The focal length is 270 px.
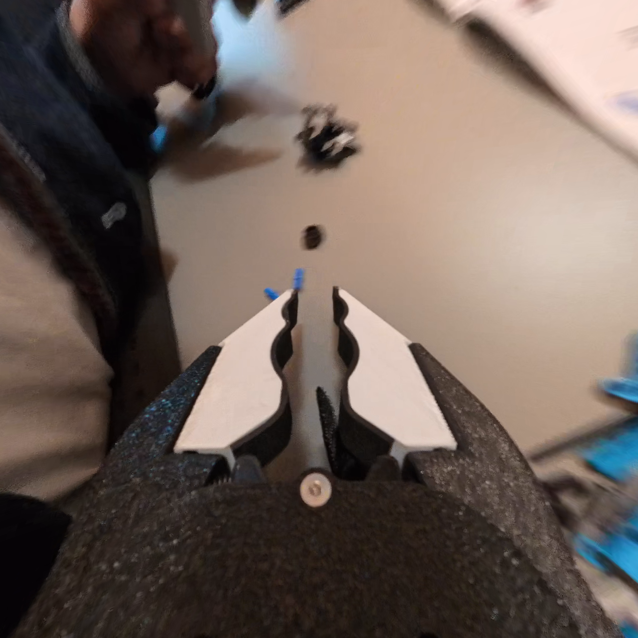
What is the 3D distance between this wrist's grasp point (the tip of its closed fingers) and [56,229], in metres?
0.163

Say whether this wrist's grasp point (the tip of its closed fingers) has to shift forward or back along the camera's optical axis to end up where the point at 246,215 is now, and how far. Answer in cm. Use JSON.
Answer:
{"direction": "forward", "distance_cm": 7.4}

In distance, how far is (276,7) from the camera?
0.266 metres

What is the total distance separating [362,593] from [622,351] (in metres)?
0.143

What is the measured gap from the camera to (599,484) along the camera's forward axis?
0.106 m

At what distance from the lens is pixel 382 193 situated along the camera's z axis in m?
0.176

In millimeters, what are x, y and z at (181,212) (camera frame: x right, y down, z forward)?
(-137, -106, 267)

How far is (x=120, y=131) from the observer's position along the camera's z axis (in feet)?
0.858

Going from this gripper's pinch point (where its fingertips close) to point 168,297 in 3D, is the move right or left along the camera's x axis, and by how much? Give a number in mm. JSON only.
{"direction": "left", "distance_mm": 138}

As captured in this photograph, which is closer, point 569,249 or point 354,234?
point 569,249

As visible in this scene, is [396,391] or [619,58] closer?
[396,391]

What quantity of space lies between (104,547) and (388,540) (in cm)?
5.0

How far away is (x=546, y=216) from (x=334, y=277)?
11.5 cm

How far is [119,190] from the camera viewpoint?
0.210 meters

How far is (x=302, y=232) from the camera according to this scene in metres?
0.197

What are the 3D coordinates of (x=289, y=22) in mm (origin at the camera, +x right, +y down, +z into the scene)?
(-28, -281, 253)

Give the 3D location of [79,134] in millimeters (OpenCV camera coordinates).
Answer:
(-166, -128, 186)

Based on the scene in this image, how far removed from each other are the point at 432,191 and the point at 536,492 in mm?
156

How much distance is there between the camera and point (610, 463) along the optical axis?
0.333ft

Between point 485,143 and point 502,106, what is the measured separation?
0.075 feet

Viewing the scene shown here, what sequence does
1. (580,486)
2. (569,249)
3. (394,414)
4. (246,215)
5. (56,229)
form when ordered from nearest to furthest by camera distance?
1. (394,414)
2. (580,486)
3. (569,249)
4. (56,229)
5. (246,215)

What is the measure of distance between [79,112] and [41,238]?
113 mm

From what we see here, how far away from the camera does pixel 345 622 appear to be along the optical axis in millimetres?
37

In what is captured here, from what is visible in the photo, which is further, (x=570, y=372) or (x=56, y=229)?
(x=56, y=229)

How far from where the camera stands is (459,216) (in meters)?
0.152

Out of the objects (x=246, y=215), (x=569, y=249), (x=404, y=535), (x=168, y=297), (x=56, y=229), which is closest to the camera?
(x=404, y=535)

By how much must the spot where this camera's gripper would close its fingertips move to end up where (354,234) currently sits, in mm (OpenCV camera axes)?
(25, -41, 26)
